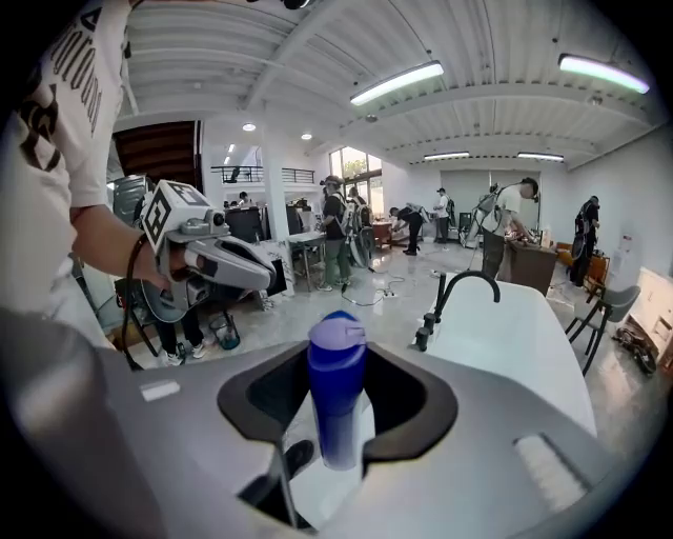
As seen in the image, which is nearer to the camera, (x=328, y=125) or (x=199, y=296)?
(x=199, y=296)

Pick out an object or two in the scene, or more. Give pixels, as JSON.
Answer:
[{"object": "black faucet", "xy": [497, 291]}]

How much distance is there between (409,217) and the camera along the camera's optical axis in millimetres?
3696

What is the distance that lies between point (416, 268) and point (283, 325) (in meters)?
2.601

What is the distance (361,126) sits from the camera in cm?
255.1

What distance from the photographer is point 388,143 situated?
11.689 feet

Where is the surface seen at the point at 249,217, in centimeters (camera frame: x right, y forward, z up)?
(-143.6, 225.3, 72.0)

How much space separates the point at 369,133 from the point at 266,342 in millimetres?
4338

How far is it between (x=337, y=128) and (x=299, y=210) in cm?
200.1

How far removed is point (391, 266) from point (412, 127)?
314.7cm

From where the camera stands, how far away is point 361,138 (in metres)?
3.255

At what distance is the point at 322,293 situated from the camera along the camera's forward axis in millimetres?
2264

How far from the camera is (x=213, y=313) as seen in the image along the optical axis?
1.717m

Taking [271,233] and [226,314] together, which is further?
[271,233]

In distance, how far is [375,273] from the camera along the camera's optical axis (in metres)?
2.899

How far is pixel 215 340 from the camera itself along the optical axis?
1.260m

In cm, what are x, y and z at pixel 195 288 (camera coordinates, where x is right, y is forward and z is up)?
(-18.9, 16.1, -3.4)

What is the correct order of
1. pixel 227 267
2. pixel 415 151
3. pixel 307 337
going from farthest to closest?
pixel 415 151 → pixel 307 337 → pixel 227 267
